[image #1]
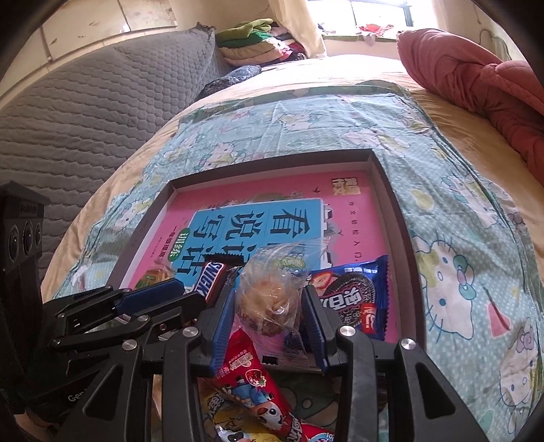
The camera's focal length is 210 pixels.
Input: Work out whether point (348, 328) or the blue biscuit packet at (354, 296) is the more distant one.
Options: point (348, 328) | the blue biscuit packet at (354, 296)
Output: the blue biscuit packet at (354, 296)
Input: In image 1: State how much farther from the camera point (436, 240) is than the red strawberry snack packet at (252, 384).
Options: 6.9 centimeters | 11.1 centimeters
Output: 6.9 centimeters
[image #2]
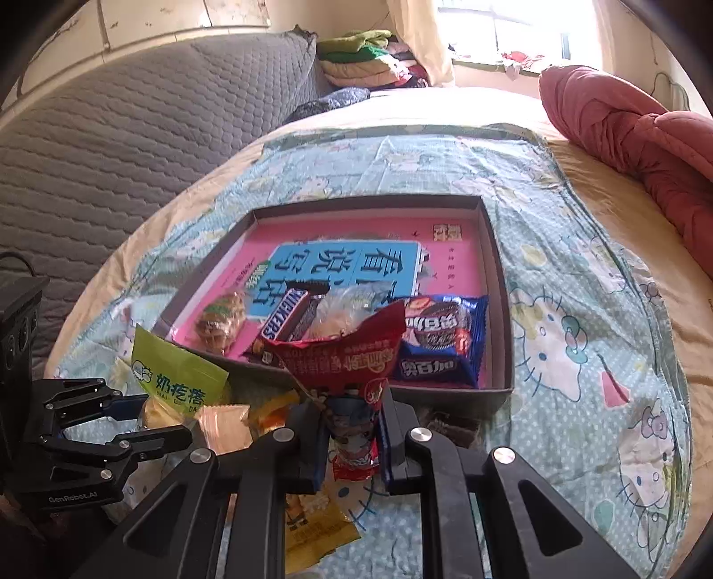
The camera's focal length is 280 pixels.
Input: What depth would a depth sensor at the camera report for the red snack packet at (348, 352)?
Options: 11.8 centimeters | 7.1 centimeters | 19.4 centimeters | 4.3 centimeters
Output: 7.1 centimeters
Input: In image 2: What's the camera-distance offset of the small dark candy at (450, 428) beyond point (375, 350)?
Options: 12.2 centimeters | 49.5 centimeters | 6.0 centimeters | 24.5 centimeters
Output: 6.0 centimeters
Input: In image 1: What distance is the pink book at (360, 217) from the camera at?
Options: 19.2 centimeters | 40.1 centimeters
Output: 19.2 centimeters
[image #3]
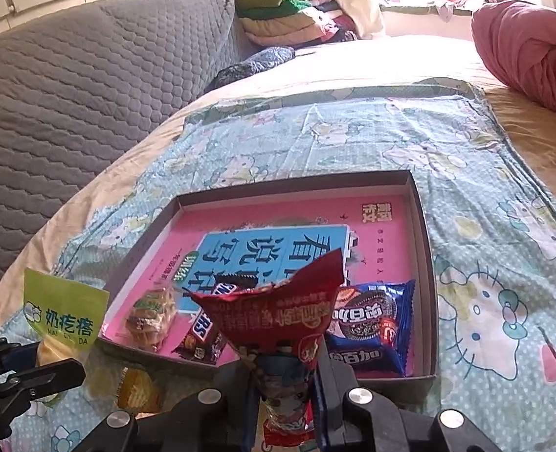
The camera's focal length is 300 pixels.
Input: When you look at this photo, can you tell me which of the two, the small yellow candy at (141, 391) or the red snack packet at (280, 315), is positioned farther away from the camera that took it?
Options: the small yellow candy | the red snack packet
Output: the small yellow candy
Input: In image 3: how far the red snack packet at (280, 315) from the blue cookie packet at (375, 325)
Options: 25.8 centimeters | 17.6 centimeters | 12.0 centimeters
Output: 12.0 centimeters
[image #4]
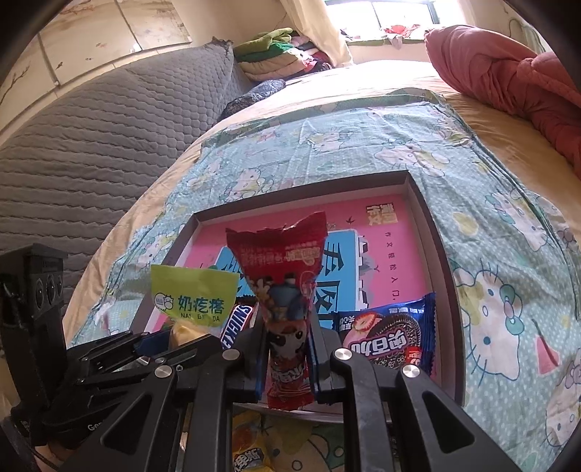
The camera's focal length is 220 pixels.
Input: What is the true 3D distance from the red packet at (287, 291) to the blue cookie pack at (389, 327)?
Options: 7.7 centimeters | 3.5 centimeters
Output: 7.7 centimeters
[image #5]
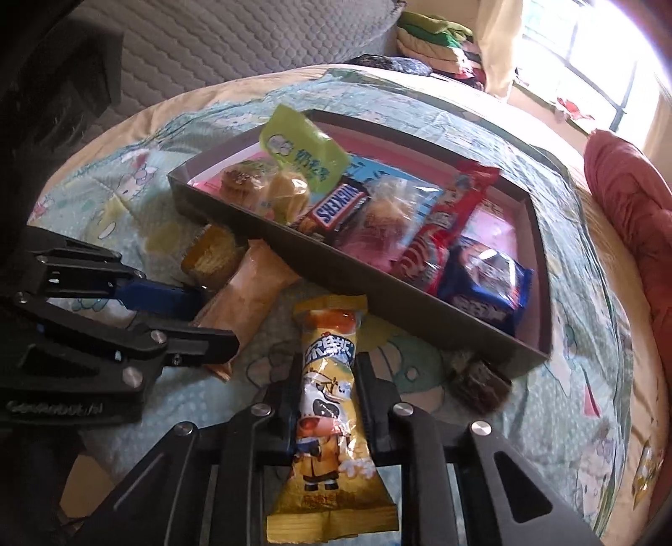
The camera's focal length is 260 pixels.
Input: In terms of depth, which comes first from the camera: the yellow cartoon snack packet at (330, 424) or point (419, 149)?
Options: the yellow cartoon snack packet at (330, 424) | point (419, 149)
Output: the yellow cartoon snack packet at (330, 424)
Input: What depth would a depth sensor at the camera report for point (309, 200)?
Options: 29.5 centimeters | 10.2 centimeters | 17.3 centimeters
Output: 17.3 centimeters
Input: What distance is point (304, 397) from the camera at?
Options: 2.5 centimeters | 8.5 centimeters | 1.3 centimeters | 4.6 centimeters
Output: 8.5 centimeters
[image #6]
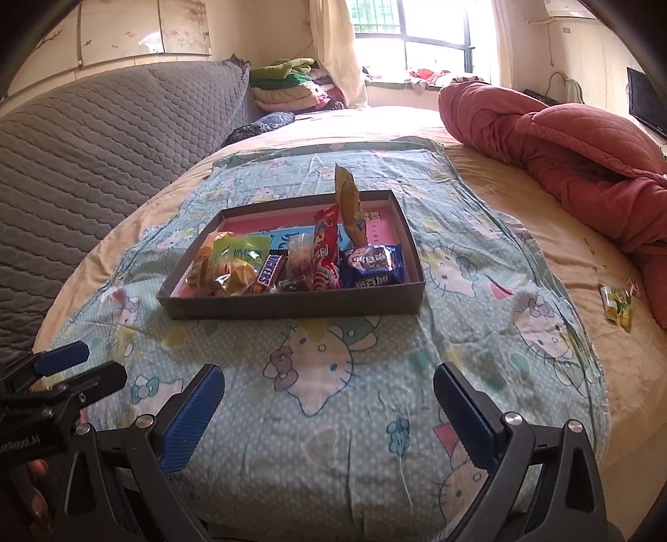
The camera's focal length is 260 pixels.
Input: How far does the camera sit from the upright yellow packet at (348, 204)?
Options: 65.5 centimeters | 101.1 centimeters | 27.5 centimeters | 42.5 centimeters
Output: 27.5 centimeters
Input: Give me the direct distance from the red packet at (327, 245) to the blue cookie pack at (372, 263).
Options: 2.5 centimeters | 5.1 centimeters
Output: 5.1 centimeters
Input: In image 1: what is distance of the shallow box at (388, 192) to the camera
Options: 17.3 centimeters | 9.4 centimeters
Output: 17.3 centimeters
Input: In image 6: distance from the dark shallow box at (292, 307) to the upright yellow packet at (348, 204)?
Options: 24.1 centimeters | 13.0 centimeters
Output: 13.0 centimeters
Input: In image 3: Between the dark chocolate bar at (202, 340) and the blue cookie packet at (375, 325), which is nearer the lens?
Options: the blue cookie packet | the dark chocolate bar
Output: the blue cookie packet
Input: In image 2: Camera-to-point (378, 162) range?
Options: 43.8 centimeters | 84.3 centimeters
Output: 43.8 centimeters
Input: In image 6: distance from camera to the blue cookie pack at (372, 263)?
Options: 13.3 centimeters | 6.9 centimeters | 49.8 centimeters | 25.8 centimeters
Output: 25.8 centimeters
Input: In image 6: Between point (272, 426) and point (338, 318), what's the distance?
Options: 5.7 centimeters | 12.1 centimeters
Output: 12.1 centimeters
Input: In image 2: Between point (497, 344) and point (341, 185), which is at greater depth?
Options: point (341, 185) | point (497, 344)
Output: point (341, 185)
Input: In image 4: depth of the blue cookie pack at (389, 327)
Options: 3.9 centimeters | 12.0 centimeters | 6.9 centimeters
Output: 12.0 centimeters
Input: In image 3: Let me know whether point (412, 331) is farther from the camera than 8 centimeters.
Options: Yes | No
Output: Yes
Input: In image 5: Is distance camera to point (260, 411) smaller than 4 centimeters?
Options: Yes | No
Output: No
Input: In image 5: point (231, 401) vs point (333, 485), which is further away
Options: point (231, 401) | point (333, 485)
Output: point (231, 401)
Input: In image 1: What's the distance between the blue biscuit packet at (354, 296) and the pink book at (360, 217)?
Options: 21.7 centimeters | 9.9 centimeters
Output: 9.9 centimeters
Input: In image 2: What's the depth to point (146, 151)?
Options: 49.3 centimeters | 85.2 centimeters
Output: 49.3 centimeters
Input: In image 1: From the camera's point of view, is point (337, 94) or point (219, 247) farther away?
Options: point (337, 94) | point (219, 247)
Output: point (337, 94)
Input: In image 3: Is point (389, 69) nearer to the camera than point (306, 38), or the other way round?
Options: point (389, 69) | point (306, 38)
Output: point (389, 69)
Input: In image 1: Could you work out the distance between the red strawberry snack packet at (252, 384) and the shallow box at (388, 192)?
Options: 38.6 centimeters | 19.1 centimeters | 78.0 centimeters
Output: 19.1 centimeters
